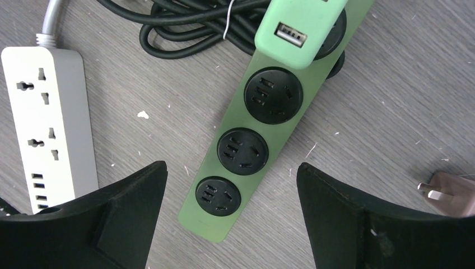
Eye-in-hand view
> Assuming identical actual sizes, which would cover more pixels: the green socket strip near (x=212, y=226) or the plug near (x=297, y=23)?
the plug
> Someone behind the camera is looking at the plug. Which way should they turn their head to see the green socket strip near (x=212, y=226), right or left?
left
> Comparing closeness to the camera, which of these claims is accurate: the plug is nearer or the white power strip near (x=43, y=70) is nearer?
the plug is nearer
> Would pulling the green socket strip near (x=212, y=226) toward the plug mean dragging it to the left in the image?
no
